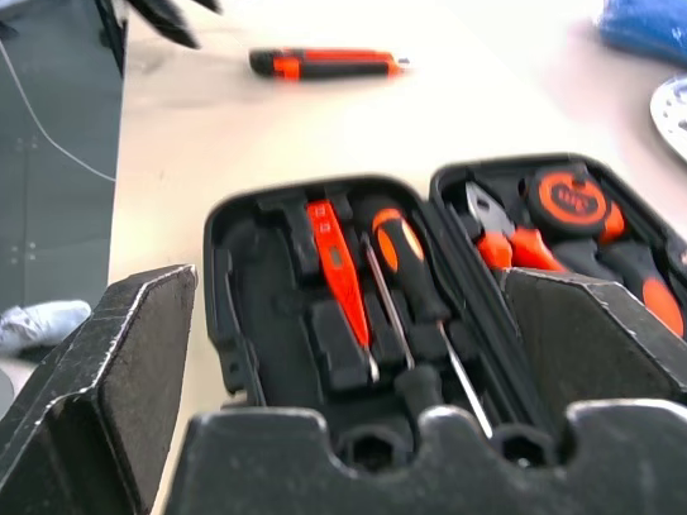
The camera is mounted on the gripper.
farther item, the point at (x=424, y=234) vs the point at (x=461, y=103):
The point at (x=461, y=103)
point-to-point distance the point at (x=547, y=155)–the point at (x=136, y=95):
31.9cm
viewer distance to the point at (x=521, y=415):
23.7cm
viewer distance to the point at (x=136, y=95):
40.7cm
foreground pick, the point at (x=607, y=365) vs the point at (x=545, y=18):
The point at (x=607, y=365)
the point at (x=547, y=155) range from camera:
35.7cm
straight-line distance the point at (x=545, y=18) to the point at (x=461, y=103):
21.5cm
